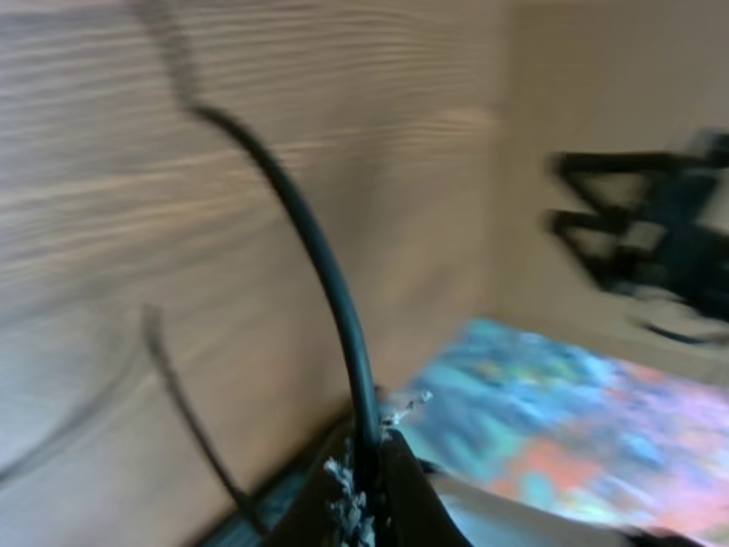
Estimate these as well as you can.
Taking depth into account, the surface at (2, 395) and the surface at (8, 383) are 0.8 centimetres apart.
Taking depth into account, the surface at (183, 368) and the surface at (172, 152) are 18.4 centimetres apart.
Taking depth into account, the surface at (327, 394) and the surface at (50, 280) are 37.4 centimetres apart.
